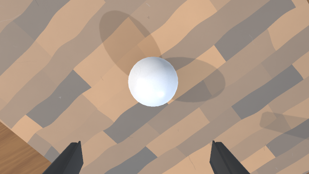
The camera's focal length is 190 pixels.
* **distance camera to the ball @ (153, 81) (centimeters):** 14.5
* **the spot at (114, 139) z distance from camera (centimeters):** 20.9
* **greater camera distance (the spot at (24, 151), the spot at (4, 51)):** spot at (24, 151)
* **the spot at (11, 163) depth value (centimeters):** 21.9
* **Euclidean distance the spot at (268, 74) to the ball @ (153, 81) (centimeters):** 12.0
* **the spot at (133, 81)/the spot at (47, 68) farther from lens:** spot at (47, 68)
